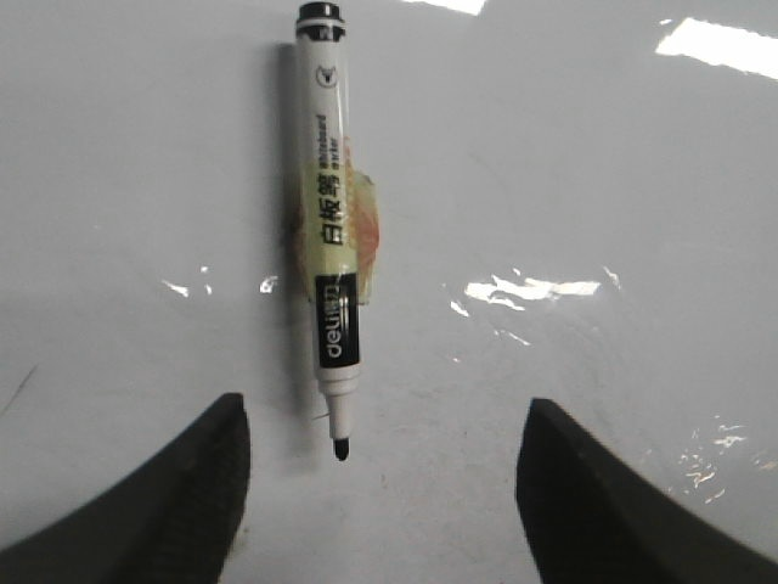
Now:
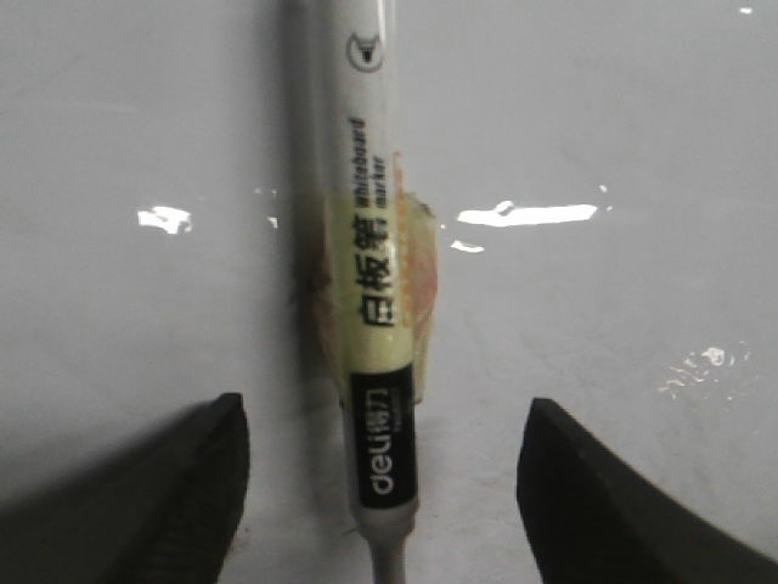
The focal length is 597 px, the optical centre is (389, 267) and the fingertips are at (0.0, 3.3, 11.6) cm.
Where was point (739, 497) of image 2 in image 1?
[638, 439]
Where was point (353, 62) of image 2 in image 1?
[319, 82]
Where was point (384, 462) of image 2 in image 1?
[336, 335]
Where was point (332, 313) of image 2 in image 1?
[304, 239]
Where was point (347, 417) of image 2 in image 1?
[312, 308]
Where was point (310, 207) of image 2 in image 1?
[295, 181]
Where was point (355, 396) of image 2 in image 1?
[317, 290]
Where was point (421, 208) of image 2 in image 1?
[364, 178]
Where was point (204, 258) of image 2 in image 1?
[224, 211]
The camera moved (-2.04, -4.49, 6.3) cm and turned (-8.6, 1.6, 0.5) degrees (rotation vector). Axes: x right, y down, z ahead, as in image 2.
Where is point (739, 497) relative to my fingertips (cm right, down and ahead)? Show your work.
Match in image 1: (638, 439)
Lens distortion: small
Corrected for the turn = (638, 439) rotated by (8.6, -1.6, -0.5) degrees = (612, 342)
Disparity in y = 342 - 497 = -155 px
Pixels from centre = 342 - 267 = 75 px
Depth = (focal length * move down - pixels from centre * move ahead) / disparity = (597 * (-4.49) - 75 * 6.3) / (-155) = (-2680.53 - 472.5) / (-155) = -3153.03 / (-155) = 20.3 cm
Right of the camera: about 11.7 cm
Down from the camera: about 7.7 cm
Offset = (right, down, depth) - fingertips = (11.7, 7.7, 20.3) - (0.0, 3.3, 11.6) = (11.7, 4.4, 8.7) cm
Would closing now pinch that exact spot? no
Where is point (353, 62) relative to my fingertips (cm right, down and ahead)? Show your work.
Match in image 1: (319, 82)
Lens distortion: small
Corrected for the turn = (319, 82) rotated by (8.6, -1.6, -0.5) degrees = (295, -22)
Disparity in y = -22 - 62 = -84 px
Pixels from centre = -22 - 267 = -289 px
Depth = (focal length * move down - pixels from centre * move ahead) / disparity = (597 * (-4.49) - (-289) * 6.3) / (-84) = (-2680.53 - (-1820.7)) / (-84) = -859.83 / (-84) = 10.2 cm
Right of the camera = (x - centre x) * depth / focal length = (353 - 389) * 10.2 / 597 = -0.6 cm
Down from the camera = (y - centre y) * depth / focal length = (62 - 267) * 10.2 / 597 = -3.5 cm
Offset = (right, down, depth) - fingertips = (-0.6, -3.5, 10.2) - (0.0, 3.3, 11.6) = (-0.6, -6.8, -1.4) cm
Would closing now pinch that exact spot? no
